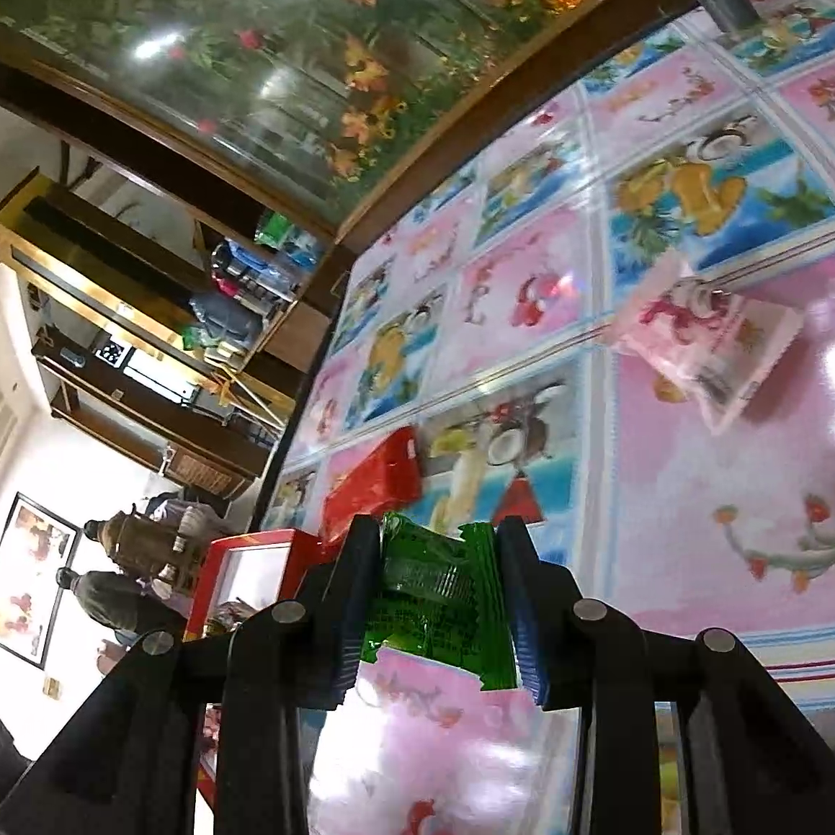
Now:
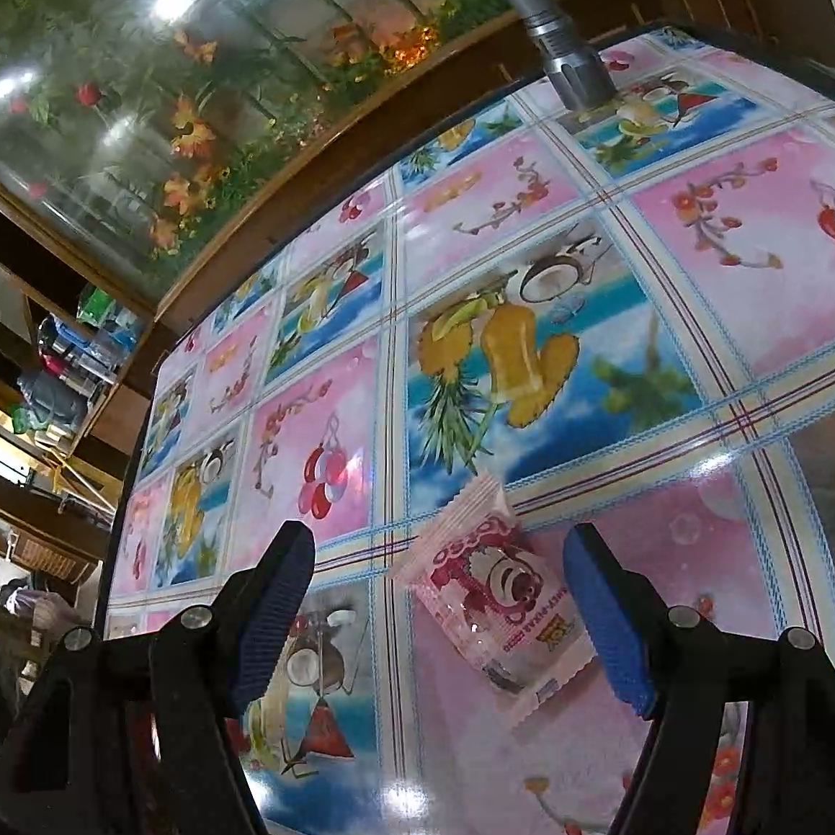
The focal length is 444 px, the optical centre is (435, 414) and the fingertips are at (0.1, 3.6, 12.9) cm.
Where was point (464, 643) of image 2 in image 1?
[674, 362]
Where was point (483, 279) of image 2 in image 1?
[667, 149]
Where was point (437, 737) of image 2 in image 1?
[635, 477]
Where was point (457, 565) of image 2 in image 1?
[663, 303]
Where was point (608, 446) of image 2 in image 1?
[773, 240]
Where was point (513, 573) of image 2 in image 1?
[708, 292]
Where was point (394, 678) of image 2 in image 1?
[596, 430]
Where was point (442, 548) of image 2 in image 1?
[649, 302]
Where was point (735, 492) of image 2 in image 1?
out of view
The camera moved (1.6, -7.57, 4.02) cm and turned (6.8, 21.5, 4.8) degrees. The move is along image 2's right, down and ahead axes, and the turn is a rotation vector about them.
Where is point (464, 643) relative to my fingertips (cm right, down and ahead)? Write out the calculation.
Match in image 1: (674, 362)
Lens distortion: too large to triangulate
Depth by eye ≈ 12.1 cm
Right of the camera ≈ 0.9 cm
Down from the camera ≈ 6.9 cm
Offset = (right, down, depth) - fingertips = (0.9, 6.9, 12.1) - (0.1, 3.6, 12.9) = (0.8, 3.3, -0.8) cm
Is that point where the fingertips would close? no
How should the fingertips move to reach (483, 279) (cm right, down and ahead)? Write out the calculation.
Match in image 1: (667, 149)
Lens distortion: too large to triangulate
Depth by eye ≈ 23.7 cm
Right of the camera ≈ 2.7 cm
Down from the camera ≈ -7.5 cm
Offset = (right, down, depth) - fingertips = (2.7, -7.5, 23.7) - (0.1, 3.6, 12.9) = (2.6, -11.1, 10.8) cm
Is that point where the fingertips would close? no
